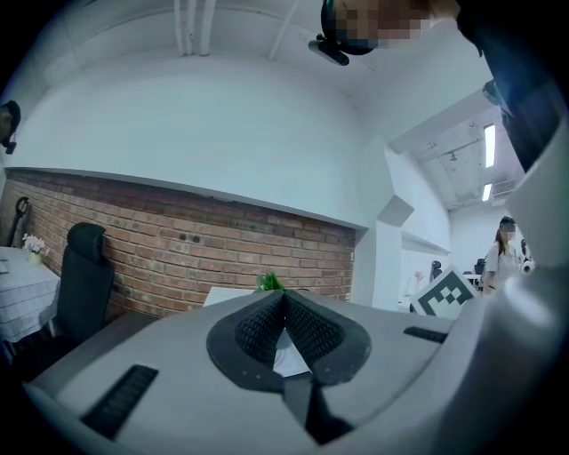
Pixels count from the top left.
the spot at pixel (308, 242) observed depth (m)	0.84
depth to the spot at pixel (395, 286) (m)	0.84
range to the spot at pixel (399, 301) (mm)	1033
